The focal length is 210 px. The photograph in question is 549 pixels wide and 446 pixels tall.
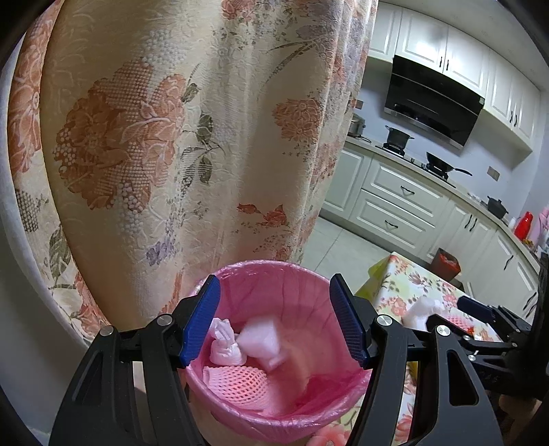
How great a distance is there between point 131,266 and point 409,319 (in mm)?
443

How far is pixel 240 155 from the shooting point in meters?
0.245

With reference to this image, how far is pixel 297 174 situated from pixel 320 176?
0.227 meters

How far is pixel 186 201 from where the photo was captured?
20.3cm

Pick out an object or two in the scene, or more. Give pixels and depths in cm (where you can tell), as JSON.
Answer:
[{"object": "blurred white scrap", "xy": [263, 340], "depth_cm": 32.3}, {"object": "pink-lined bin", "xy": [240, 274], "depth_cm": 30.4}, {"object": "pink foam net", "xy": [237, 381]}, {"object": "knotted white wad", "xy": [225, 347], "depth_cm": 28.4}]

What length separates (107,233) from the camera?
0.352ft

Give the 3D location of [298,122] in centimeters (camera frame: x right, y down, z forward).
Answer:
(3.0, -13.9, 25.8)

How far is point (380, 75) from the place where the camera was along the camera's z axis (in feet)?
5.100

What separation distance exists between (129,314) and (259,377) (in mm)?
269

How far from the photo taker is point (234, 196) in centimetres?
27.8

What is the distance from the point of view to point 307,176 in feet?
1.065

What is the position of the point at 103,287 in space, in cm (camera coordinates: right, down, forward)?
(-13.4, 4.7, 11.9)

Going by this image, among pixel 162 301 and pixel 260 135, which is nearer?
pixel 162 301

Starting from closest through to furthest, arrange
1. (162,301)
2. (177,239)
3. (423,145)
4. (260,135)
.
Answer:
(162,301)
(177,239)
(260,135)
(423,145)

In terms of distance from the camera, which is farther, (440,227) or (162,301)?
(440,227)

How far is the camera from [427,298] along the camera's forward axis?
1.049 ft

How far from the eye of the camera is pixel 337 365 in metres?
0.264

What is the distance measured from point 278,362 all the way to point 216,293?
30.0 cm
